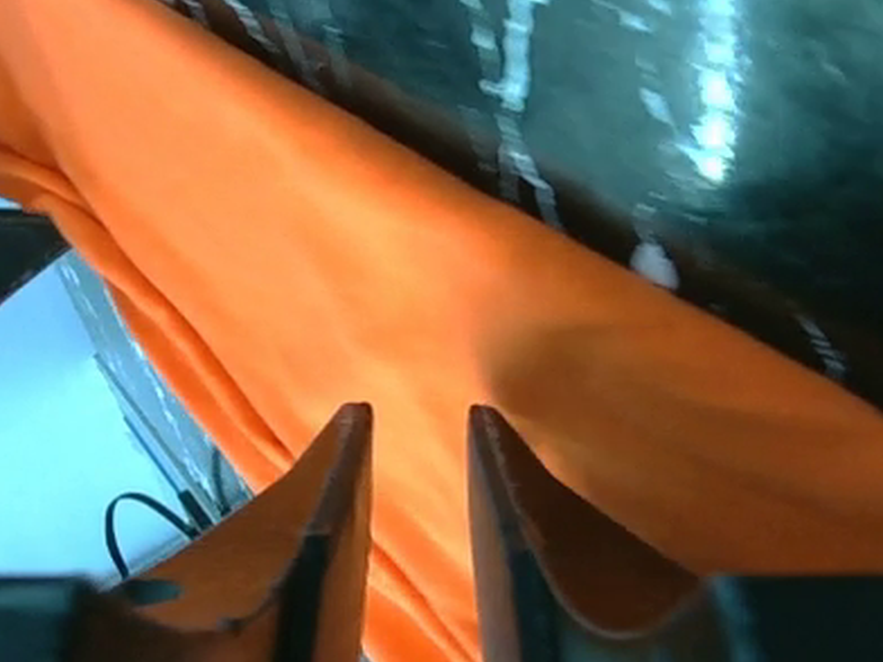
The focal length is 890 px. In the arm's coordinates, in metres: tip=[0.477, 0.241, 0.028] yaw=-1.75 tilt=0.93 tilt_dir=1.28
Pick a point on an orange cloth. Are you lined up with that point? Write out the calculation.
Orange cloth: pixel (296, 266)
Going straight down, the gripper lands at: (466, 382)
Gap right in the picture ≈ -0.061 m
Gap up in the picture ≈ -0.017 m, after correcting for the viewing angle (in raw pixels, the point is above the landing spot)
Picture right, in the arm's axes = (cos(yaw), sin(yaw)) = (cos(-1.75), sin(-1.75)) = (-0.178, -0.984)
Picture up, in the arm's axes = (-sin(yaw), cos(yaw)) = (0.984, -0.178)
Move = gap right × picture right + gap up × picture up = -0.061 × (-0.178, -0.984) + (-0.017) × (0.984, -0.178) = (-0.006, 0.063) m
Goal = tip + move = (0.477, 0.241) + (-0.006, 0.063) = (0.471, 0.304) m
Length of the move = √((-0.006)² + 0.063²) = 0.063 m
Lined up (within 0.02 m)? 0.063 ≥ 0.02, so no
